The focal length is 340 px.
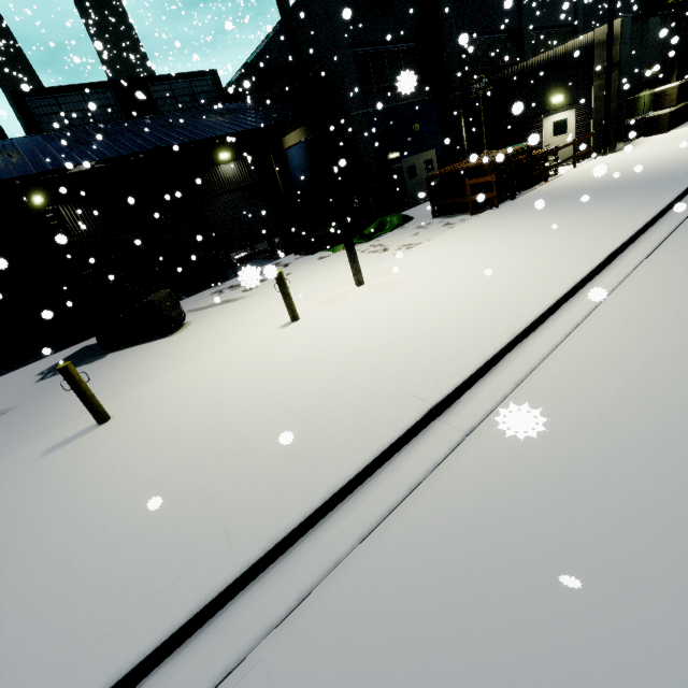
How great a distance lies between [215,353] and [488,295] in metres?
5.60

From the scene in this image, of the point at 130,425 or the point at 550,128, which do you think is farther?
the point at 550,128

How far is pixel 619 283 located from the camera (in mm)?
5617

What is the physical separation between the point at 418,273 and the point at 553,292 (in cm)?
337

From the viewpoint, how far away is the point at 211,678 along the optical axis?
2.36 metres

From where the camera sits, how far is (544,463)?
3172 millimetres

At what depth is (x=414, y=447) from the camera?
368 cm

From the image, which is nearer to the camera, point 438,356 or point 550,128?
point 438,356

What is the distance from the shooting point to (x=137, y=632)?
2.55 m

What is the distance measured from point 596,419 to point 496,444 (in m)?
1.00

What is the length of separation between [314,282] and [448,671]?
32.6 ft

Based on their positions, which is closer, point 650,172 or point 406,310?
point 406,310

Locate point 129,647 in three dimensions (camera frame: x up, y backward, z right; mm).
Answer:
(-2176, -2465, -1537)

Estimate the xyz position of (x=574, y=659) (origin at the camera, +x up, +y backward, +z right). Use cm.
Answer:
(-183, -199, 134)

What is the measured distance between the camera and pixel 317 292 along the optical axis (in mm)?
9852

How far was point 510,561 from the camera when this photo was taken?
8.31ft

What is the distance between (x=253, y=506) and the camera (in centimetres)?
334

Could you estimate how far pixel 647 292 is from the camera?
5.20 m

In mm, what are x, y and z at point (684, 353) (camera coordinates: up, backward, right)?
(-103, -3885, 3842)

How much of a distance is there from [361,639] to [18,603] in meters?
3.17

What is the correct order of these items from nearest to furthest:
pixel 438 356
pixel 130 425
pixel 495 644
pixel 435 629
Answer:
pixel 495 644
pixel 435 629
pixel 438 356
pixel 130 425

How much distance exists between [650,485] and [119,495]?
5297mm

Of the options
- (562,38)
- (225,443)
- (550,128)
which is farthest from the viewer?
(562,38)
